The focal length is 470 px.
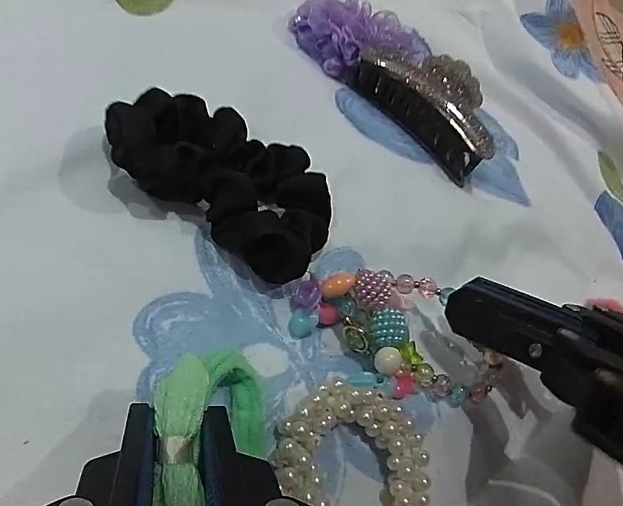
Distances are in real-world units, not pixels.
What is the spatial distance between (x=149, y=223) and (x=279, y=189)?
0.049m

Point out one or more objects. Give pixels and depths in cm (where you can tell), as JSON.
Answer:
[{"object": "pearl bracelet", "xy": [359, 432]}, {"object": "light green hair tie", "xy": [197, 409]}, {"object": "black scrunchie", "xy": [220, 179], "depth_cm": 15.6}, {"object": "purple scrunchie", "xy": [342, 26], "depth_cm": 26.5}]

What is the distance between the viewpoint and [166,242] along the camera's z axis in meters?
0.154

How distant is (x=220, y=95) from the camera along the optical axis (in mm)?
208

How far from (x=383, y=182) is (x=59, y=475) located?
0.603ft

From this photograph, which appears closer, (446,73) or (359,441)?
(359,441)

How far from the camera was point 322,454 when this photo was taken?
142 mm

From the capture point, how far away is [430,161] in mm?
257

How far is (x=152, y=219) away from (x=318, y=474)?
10.0 cm

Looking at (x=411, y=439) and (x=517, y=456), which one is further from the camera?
(x=517, y=456)

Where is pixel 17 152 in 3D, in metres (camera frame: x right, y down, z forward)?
(-0.103, -0.039, 0.144)

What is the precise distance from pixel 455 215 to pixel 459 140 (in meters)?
0.043

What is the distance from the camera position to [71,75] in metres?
0.173

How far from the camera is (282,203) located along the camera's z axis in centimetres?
17.5

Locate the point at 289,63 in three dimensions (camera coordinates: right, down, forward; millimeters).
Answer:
(-7, -107, 253)

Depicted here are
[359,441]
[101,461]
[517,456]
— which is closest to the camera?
[101,461]

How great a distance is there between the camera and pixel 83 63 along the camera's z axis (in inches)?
7.09

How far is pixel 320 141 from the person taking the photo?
220 mm
